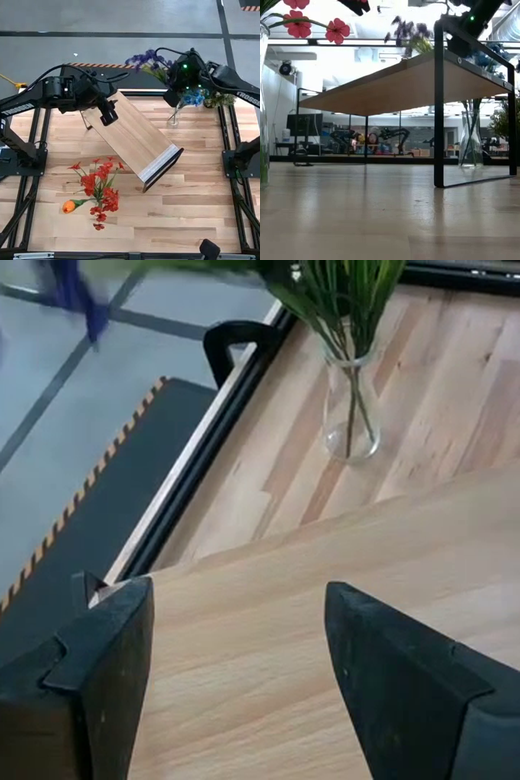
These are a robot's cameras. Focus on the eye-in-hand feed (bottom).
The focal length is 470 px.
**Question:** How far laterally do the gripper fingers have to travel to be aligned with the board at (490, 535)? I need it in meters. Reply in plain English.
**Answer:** The side-to-side move that centers the gripper on the board at (490, 535) is 0.170 m to the right.

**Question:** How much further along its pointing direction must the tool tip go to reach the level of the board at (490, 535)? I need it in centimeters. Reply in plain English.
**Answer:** In the pointing direction, the distance still to close between the jaws and the board at (490, 535) is 17.6 cm.

